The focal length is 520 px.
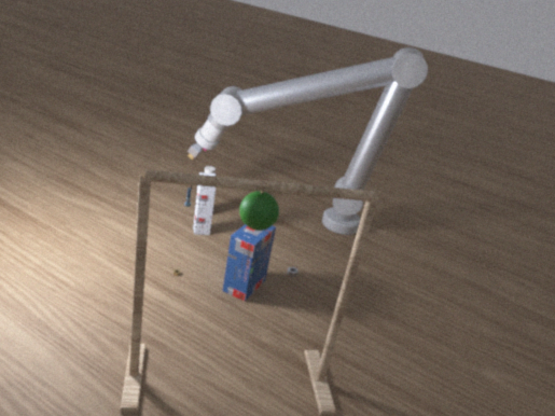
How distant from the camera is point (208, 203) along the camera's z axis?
1.40 m

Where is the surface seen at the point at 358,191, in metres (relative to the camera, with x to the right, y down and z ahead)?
(0.129, -0.027, 0.828)

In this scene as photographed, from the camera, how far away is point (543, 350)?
1.26 meters

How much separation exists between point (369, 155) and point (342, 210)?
186 mm

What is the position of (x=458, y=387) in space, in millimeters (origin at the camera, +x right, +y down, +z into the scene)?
(380, 377, 1094)

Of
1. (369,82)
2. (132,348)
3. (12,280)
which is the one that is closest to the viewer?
(132,348)

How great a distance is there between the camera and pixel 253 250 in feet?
3.78

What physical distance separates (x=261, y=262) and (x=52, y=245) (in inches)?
20.90

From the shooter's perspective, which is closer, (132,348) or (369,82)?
(132,348)

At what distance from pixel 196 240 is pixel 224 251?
0.09 m

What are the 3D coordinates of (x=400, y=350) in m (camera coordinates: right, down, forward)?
(0.275, 0.320, 1.163)

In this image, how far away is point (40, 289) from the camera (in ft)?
3.71

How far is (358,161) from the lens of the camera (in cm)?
150.4

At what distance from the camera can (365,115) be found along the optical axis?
2.77m

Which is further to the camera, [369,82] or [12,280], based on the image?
[369,82]

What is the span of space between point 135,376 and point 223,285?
13.23 inches

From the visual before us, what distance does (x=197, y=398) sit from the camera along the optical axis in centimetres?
94.7

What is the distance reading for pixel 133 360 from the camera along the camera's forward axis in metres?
0.93

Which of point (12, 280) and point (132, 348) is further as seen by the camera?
point (12, 280)

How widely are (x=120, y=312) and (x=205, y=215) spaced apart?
39.5cm

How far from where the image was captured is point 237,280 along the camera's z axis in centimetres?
120.4

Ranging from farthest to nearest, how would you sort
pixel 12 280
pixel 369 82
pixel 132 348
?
pixel 369 82
pixel 12 280
pixel 132 348

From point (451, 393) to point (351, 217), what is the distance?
64.2cm
